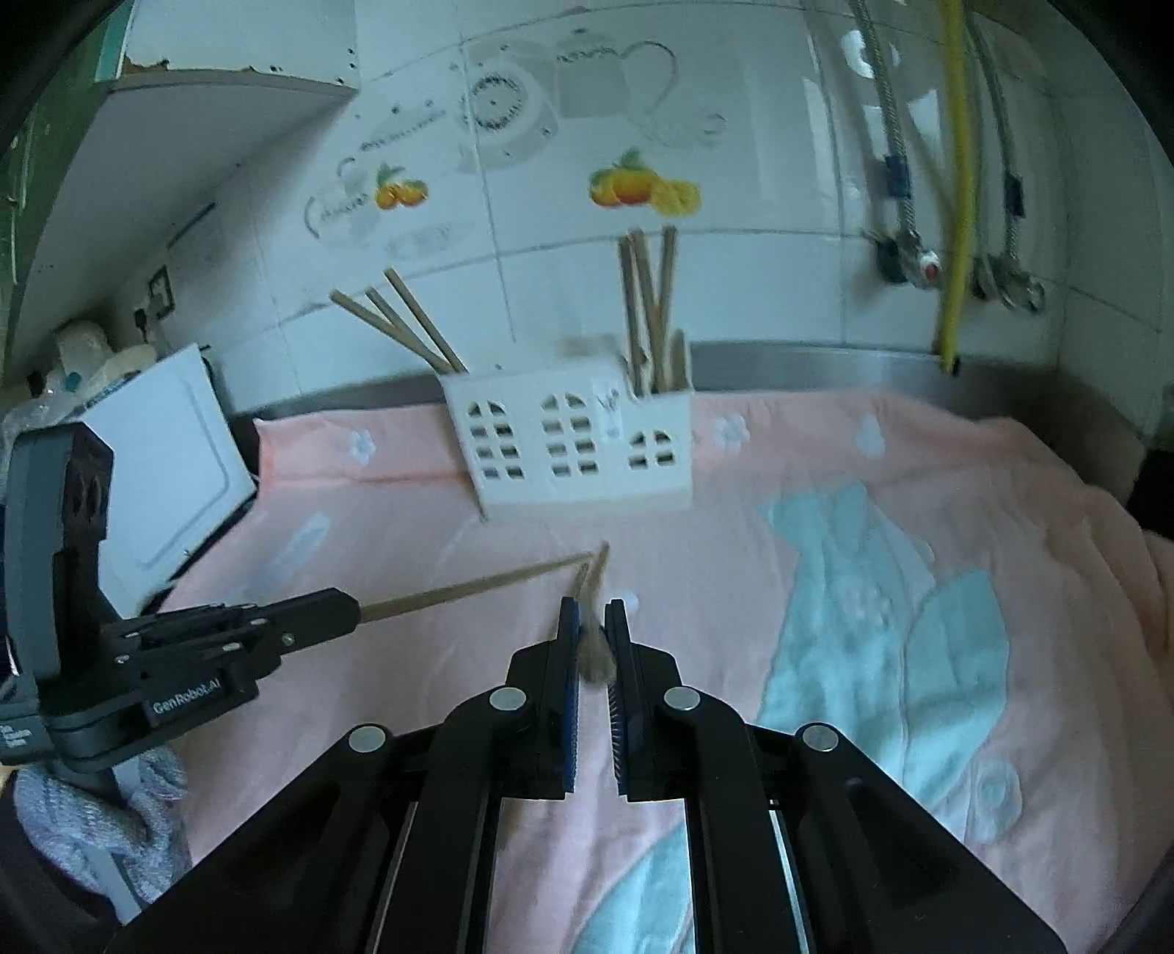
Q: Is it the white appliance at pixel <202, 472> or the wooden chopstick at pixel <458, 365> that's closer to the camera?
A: Should be the wooden chopstick.
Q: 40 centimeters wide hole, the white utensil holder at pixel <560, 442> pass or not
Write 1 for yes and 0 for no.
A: 1
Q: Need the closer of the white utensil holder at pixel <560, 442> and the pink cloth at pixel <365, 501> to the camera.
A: The white utensil holder is in front.
